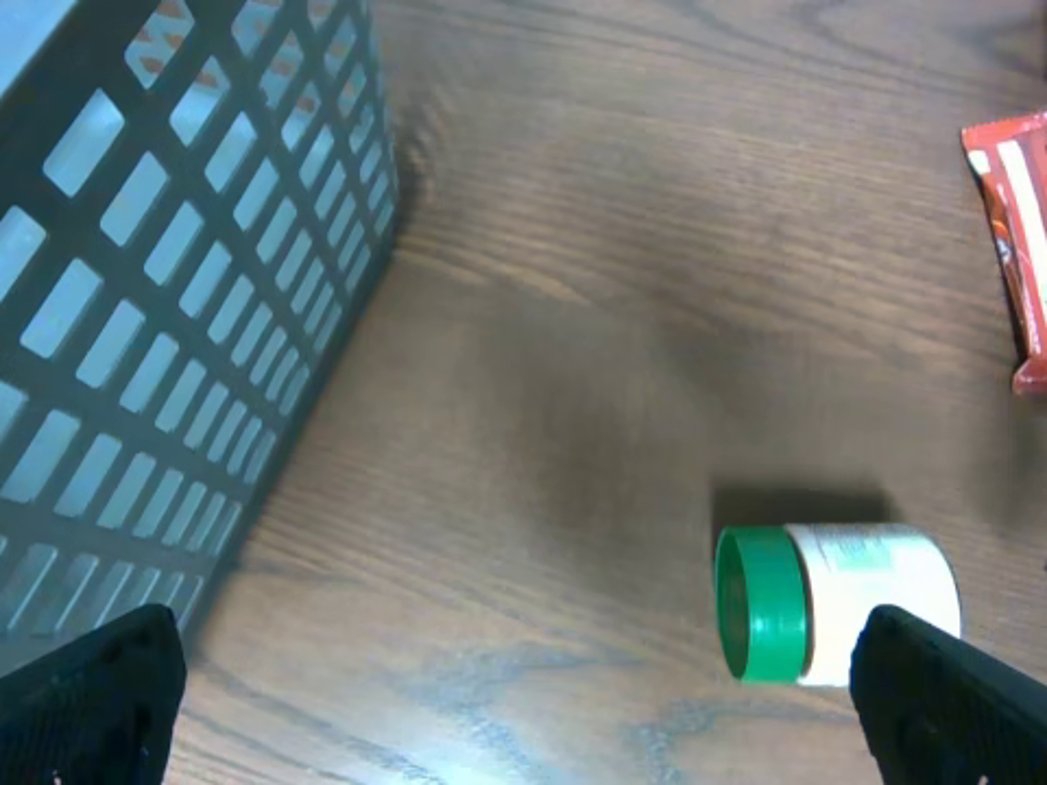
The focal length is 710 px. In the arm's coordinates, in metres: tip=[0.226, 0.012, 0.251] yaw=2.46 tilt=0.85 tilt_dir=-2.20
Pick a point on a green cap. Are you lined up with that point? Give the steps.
Green cap: pixel (760, 585)
Going straight down, the gripper lands at: (539, 673)
Error right in the picture ≈ 0.088 m
Error up in the picture ≈ 0.031 m
Picture right, in the arm's axes = (cos(yaw), sin(yaw)) = (cos(2.46), sin(2.46)) = (-0.777, 0.630)
Picture up, in the arm's axes = (-sin(yaw), cos(yaw)) = (-0.630, -0.777)
Move = error right · picture right + error up · picture up = 0.088 · (-0.777, 0.630) + 0.031 · (-0.630, -0.777) = (-0.088, 0.031) m
Target = tip + move = (0.226, 0.012) + (-0.088, 0.031) = (0.138, 0.043) m
Length of the move = √((-0.088)² + 0.031²) = 0.093 m
Lined up (within 0.02 m)? 0.093 ≥ 0.02, so no
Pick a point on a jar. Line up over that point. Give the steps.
Jar: pixel (803, 576)
Going straight down, the gripper lands at: (539, 673)
Error right in the picture ≈ 0.104 m
Error up in the picture ≈ 0.034 m
Picture right, in the arm's axes = (cos(yaw), sin(yaw)) = (cos(2.46), sin(2.46)) = (-0.777, 0.630)
Picture up, in the arm's axes = (-sin(yaw), cos(yaw)) = (-0.630, -0.777)
Move = error right · picture right + error up · picture up = 0.104 · (-0.777, 0.630) + 0.034 · (-0.630, -0.777) = (-0.102, 0.039) m
Target = tip + move = (0.226, 0.012) + (-0.102, 0.039) = (0.124, 0.051) m
Length of the move = √((-0.102)² + 0.039²) = 0.109 m
Lined up to begin with (within 0.02 m)? 0.109 ≥ 0.02, so no
